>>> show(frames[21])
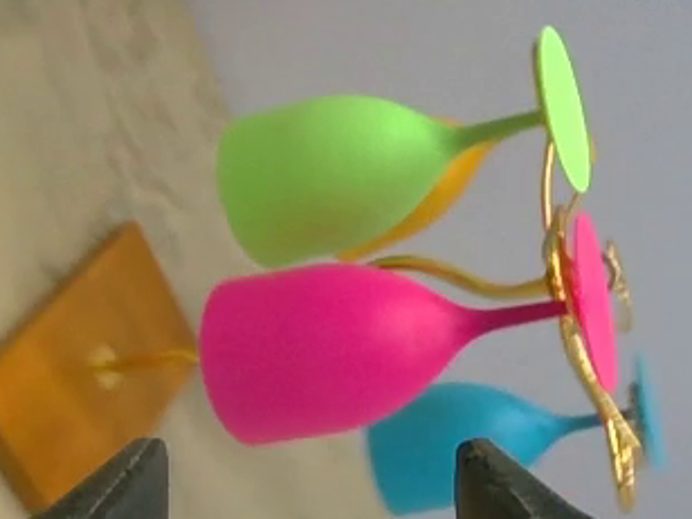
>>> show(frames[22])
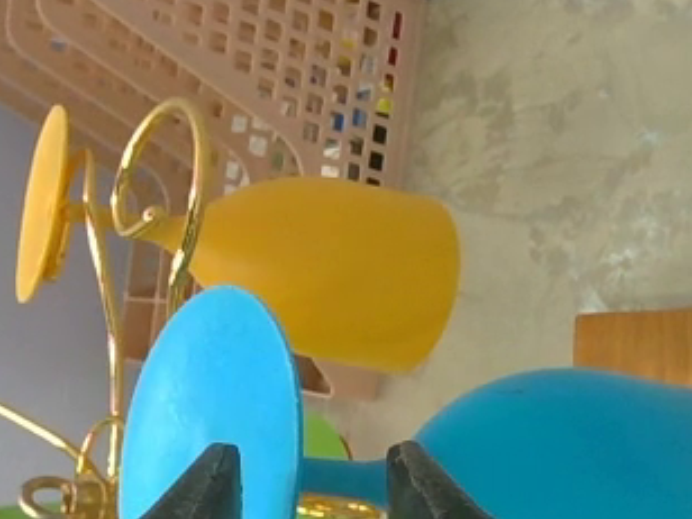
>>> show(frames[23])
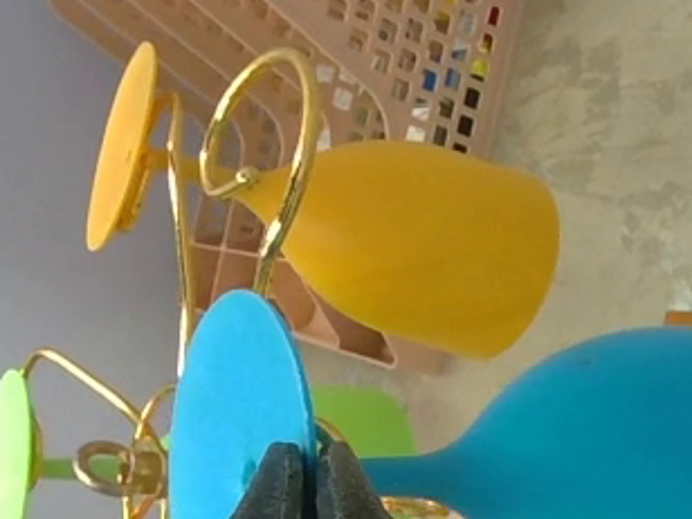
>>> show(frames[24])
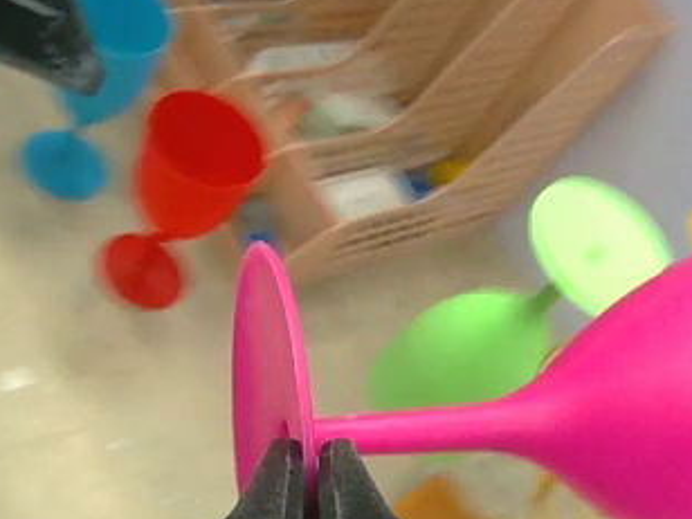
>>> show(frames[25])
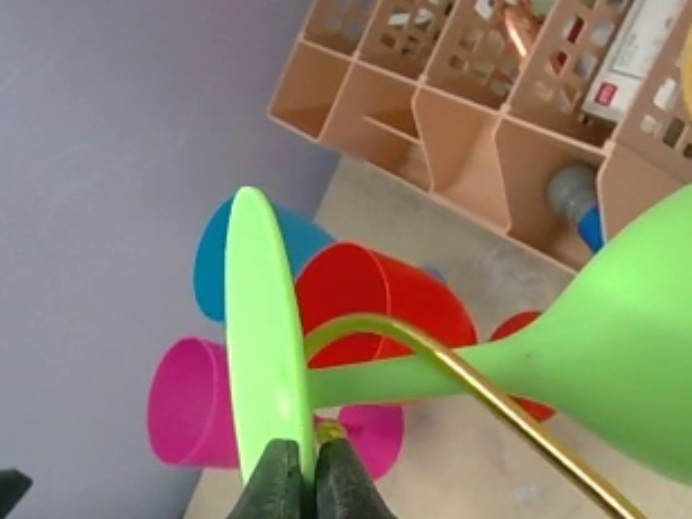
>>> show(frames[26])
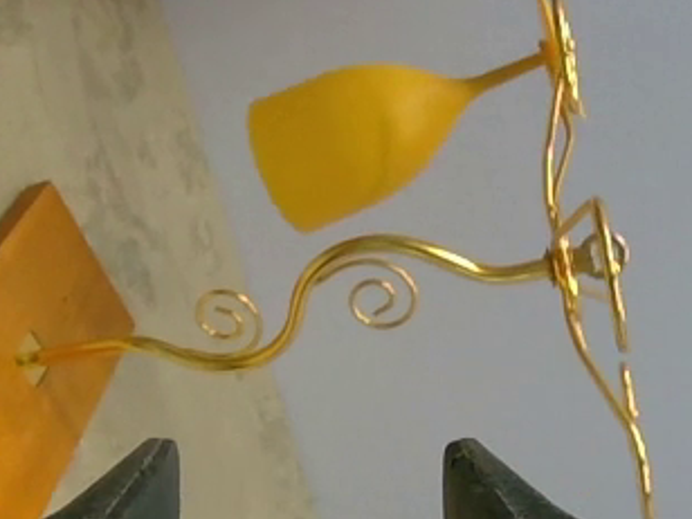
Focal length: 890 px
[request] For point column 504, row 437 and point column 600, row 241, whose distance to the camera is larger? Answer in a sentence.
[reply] The farther one is point column 504, row 437.
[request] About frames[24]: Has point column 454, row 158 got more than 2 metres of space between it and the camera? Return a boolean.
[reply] false
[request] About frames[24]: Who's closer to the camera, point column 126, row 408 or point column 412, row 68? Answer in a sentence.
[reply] The nearer one is point column 126, row 408.
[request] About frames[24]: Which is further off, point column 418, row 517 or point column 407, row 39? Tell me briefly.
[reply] Looks like point column 407, row 39.
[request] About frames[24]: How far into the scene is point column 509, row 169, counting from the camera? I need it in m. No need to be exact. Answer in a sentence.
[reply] I'd say 0.85 metres.
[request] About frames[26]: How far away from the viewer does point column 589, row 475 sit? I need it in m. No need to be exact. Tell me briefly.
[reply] 0.85 metres from the camera.
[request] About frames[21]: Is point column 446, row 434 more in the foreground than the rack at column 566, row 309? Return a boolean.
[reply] false
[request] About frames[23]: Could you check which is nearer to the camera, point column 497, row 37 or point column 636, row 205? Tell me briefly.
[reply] Should be point column 636, row 205.
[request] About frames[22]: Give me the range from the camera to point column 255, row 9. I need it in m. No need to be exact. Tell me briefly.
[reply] About 0.63 metres from the camera.
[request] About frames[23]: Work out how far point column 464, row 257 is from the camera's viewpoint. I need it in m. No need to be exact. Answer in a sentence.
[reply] It's roughly 0.34 metres from the lens.
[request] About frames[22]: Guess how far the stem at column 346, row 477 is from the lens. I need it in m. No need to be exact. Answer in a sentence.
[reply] Its depth is about 0.19 metres.
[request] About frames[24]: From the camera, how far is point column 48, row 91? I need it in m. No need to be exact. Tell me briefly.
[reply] Maybe 0.77 metres.
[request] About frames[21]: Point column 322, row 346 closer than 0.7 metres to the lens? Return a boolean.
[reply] true
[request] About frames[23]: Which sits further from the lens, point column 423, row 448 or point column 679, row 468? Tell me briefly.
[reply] Farther: point column 423, row 448
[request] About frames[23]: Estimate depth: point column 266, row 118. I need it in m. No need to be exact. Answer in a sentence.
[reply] It's roughly 0.84 metres from the lens.
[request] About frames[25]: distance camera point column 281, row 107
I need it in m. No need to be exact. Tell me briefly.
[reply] Depth: 0.71 metres.
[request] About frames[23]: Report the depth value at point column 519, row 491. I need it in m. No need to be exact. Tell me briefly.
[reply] Approximately 0.19 metres.
